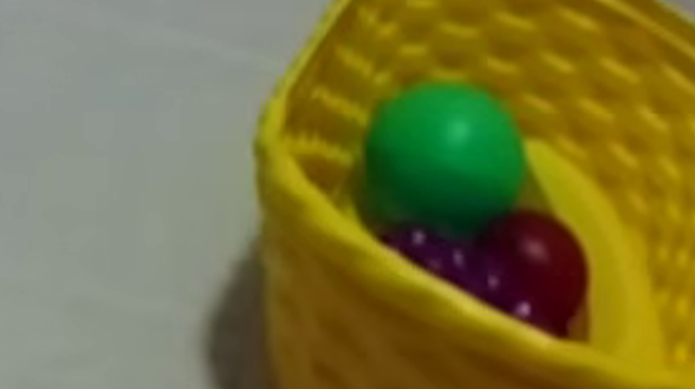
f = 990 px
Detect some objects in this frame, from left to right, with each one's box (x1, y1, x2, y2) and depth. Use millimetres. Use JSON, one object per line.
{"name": "green ball", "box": [364, 83, 526, 237], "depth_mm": 333}
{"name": "red plastic fruit", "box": [478, 210, 589, 326], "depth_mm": 333}

